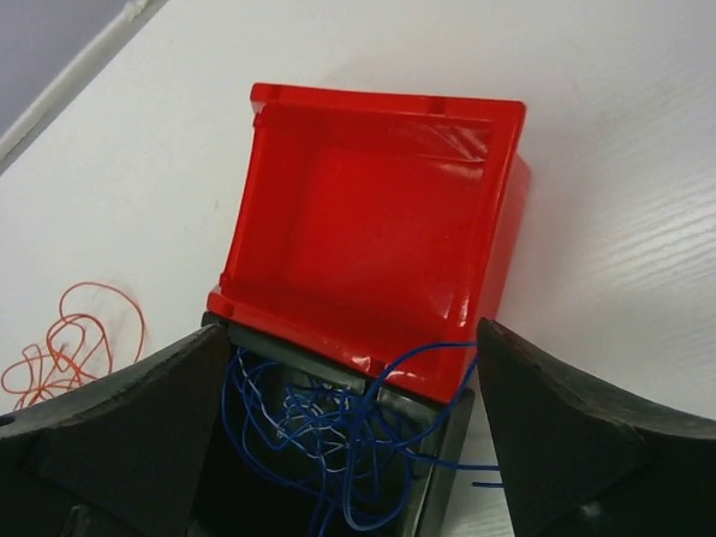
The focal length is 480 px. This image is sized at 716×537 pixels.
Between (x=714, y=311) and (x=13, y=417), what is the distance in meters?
0.251

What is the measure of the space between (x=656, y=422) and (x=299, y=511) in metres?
0.253

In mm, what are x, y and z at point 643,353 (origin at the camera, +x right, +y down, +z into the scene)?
(134, 40, 219)

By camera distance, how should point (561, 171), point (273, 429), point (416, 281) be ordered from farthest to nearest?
point (273, 429), point (416, 281), point (561, 171)

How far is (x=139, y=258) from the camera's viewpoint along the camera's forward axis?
1.319 ft

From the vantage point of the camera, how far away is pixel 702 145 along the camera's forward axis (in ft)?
0.698

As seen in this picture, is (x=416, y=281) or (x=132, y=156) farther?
(x=132, y=156)

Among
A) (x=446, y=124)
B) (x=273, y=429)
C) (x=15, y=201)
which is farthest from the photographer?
(x=15, y=201)

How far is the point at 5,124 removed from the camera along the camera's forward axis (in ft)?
1.729

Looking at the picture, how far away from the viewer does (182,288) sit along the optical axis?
0.375 metres

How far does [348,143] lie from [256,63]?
4.82 inches

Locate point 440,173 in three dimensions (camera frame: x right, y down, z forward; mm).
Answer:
(47, -55, 273)

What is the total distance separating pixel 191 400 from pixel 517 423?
0.080m

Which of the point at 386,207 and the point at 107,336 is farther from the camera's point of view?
the point at 107,336

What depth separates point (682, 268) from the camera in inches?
8.39

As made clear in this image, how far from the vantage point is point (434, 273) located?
0.890 ft

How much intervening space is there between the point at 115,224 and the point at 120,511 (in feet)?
1.265

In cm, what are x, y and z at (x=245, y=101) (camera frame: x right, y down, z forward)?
(-8.4, -12.4, 35.5)

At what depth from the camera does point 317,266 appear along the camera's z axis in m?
0.311

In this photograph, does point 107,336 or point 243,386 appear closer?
point 243,386

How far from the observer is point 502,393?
12.2 cm

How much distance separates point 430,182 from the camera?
0.276 m

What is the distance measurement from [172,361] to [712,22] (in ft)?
0.877
